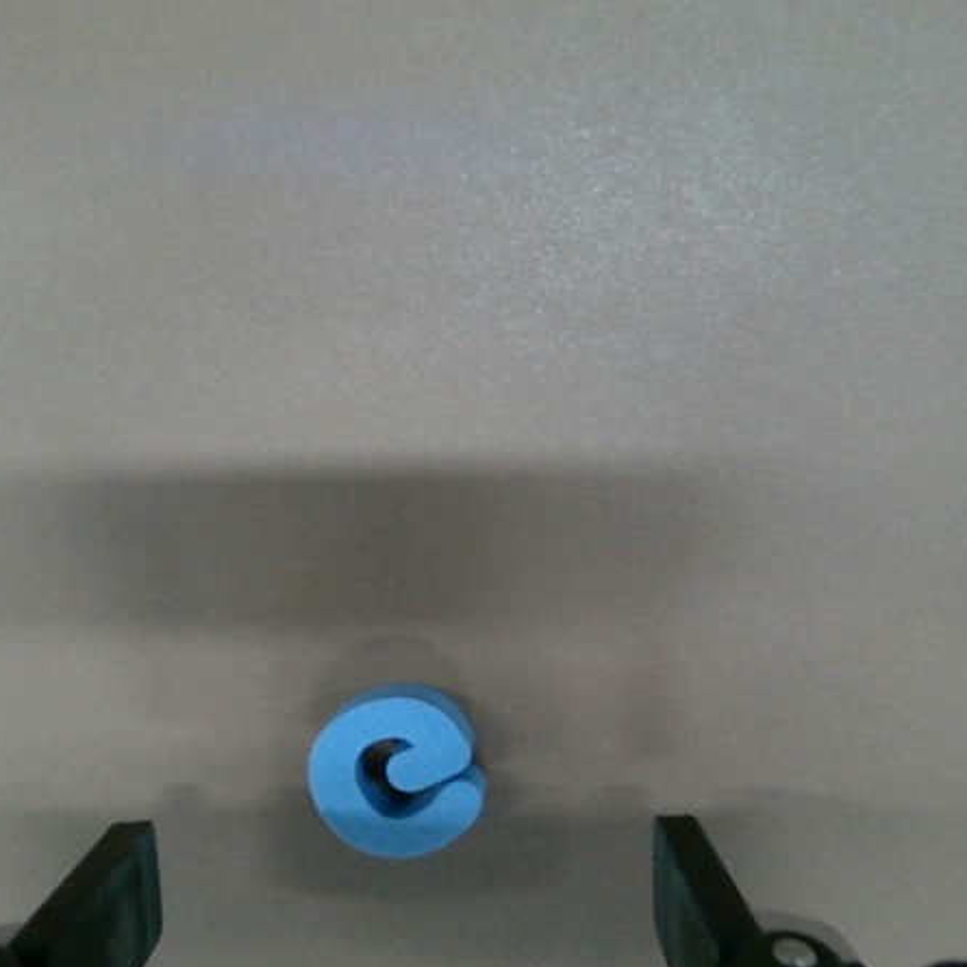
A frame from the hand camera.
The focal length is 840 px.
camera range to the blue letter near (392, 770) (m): 0.16
